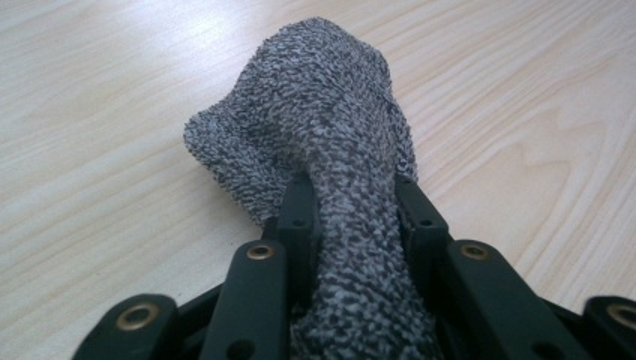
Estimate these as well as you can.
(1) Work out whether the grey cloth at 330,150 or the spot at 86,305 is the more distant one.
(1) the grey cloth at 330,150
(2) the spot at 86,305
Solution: (2) the spot at 86,305
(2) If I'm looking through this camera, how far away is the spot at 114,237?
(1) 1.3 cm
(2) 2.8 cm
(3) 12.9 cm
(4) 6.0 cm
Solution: (3) 12.9 cm
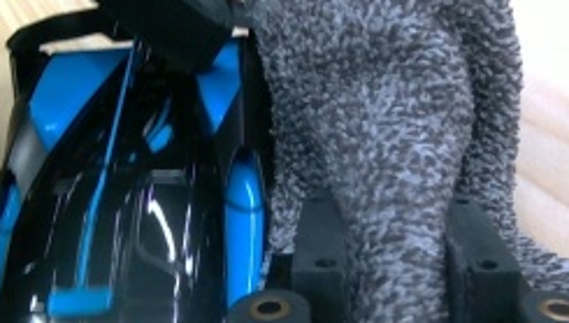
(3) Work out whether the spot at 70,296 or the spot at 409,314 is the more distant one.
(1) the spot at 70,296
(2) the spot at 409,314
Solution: (1) the spot at 70,296
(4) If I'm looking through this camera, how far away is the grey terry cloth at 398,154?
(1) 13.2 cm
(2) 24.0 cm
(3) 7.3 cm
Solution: (3) 7.3 cm
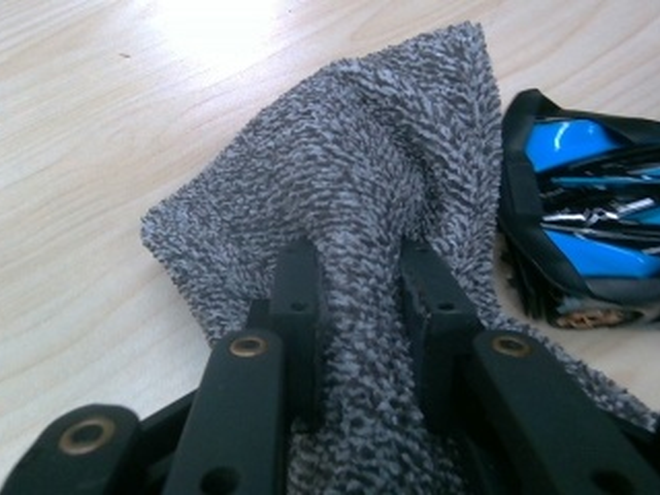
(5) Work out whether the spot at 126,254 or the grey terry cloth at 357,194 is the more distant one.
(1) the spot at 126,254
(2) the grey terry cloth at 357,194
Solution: (1) the spot at 126,254
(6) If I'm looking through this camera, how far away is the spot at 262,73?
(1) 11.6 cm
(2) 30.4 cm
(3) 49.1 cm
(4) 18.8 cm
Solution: (4) 18.8 cm
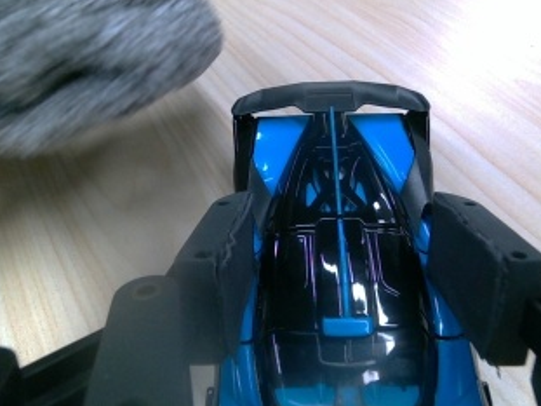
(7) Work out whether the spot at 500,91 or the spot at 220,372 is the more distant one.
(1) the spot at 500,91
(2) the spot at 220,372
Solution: (1) the spot at 500,91
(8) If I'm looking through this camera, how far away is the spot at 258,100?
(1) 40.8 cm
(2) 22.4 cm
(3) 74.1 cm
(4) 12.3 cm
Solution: (4) 12.3 cm
